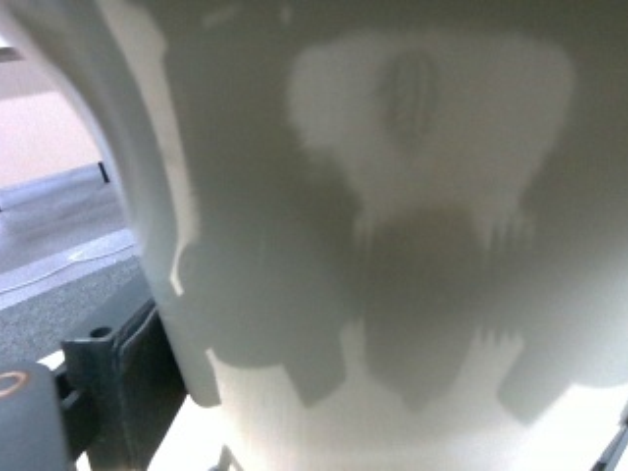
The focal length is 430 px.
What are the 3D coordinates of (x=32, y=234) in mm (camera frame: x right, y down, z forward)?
(-1041, -4, 1672)

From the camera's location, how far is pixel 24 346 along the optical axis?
4.034ft

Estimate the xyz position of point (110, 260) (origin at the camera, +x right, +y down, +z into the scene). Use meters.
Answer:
(-0.691, 0.084, 1.520)

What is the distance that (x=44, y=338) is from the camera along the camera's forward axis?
4.087ft

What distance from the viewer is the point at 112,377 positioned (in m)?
0.07

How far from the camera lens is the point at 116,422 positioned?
68mm

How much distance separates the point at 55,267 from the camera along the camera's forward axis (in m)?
1.50

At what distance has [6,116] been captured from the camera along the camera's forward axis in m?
1.25

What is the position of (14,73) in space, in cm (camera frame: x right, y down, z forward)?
(-79.9, -43.5, 121.1)

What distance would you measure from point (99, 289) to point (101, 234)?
12.98 inches

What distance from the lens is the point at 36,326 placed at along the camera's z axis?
4.211 ft

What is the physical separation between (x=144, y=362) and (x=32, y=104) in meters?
1.47

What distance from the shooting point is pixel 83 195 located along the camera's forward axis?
1.92 metres

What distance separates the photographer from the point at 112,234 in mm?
1649
